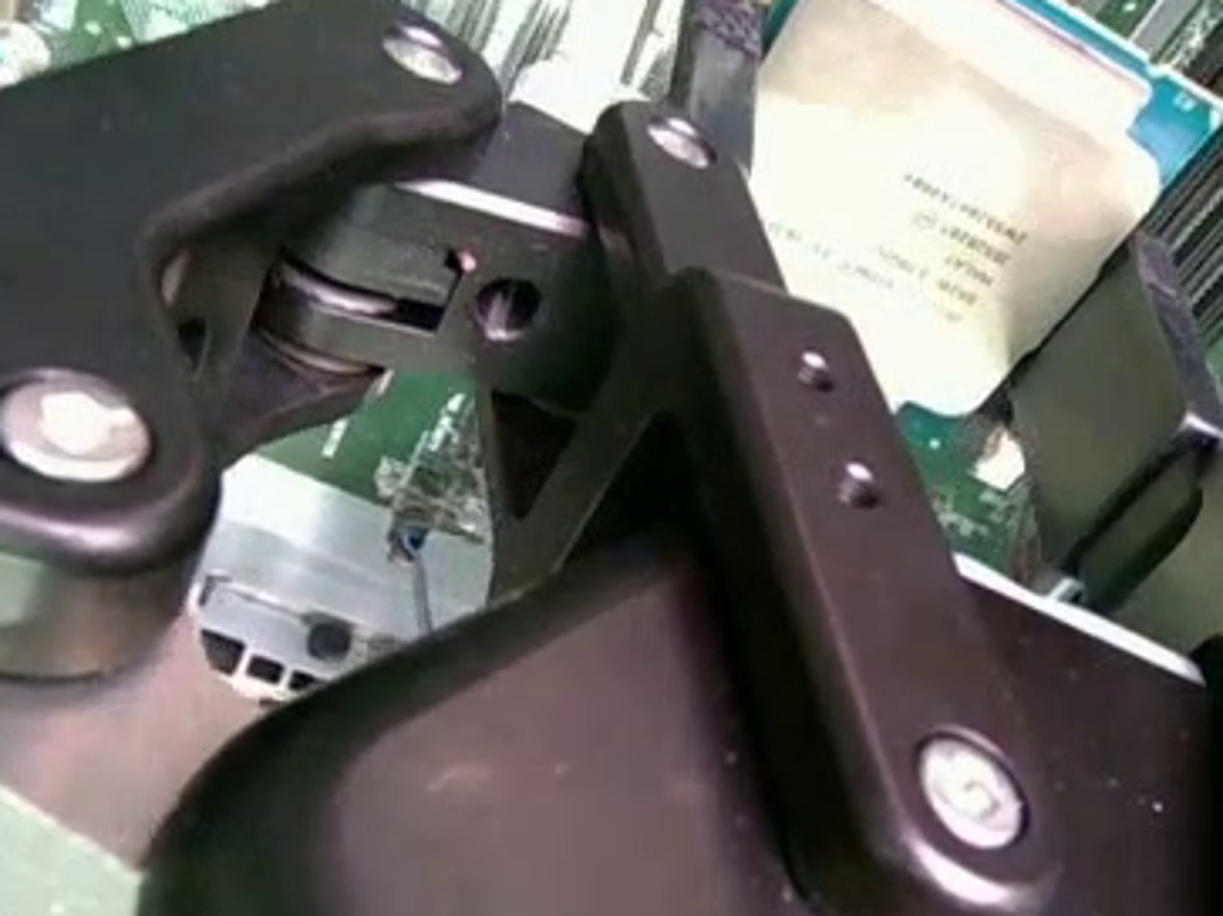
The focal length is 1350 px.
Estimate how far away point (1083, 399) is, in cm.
13.4
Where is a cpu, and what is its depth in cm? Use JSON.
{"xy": [992, 102], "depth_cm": 12.5}
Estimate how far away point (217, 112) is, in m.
0.080
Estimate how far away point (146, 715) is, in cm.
6.3
